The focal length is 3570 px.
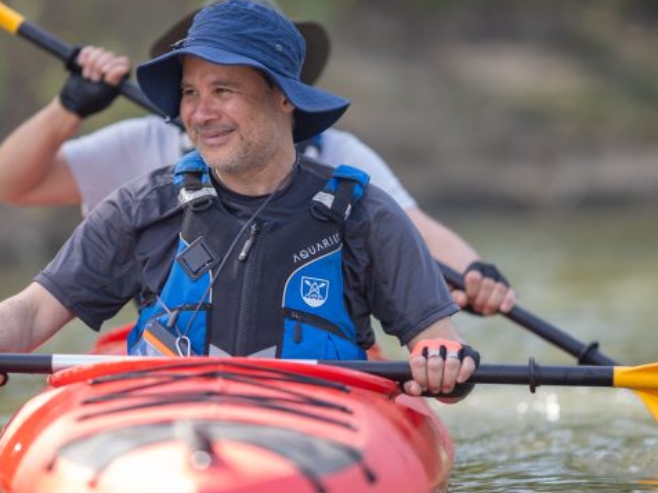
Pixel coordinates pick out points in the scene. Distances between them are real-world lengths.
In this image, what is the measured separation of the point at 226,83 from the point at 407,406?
2.94ft

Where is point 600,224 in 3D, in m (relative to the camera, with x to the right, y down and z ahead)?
(2.30, -0.19, 30.22)

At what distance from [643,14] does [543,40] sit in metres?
1.98

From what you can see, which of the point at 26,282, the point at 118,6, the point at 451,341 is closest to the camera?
the point at 451,341

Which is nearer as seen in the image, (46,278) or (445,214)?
(46,278)

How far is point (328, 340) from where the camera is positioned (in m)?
8.09

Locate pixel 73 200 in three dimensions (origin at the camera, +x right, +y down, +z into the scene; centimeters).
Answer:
(-79, -14, 1108)

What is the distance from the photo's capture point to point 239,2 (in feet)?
26.1

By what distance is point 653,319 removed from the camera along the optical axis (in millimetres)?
16881

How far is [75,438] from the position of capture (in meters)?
7.00

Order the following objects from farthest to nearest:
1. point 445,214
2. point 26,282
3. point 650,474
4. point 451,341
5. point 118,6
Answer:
point 445,214 > point 118,6 > point 26,282 > point 650,474 > point 451,341

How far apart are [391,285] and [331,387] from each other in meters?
0.56

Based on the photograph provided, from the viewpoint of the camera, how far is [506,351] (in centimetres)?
1542

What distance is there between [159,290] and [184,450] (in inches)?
72.8

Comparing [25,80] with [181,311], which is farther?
[25,80]

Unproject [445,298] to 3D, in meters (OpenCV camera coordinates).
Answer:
(0.26, 0.12, 8.08)

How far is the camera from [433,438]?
8200 mm

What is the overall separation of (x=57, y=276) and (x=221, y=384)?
1175 mm

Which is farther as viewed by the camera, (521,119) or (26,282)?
(521,119)

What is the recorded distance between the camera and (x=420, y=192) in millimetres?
33513

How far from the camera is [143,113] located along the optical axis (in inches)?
827

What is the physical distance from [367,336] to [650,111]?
2955 cm

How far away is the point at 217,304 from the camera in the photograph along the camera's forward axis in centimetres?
799
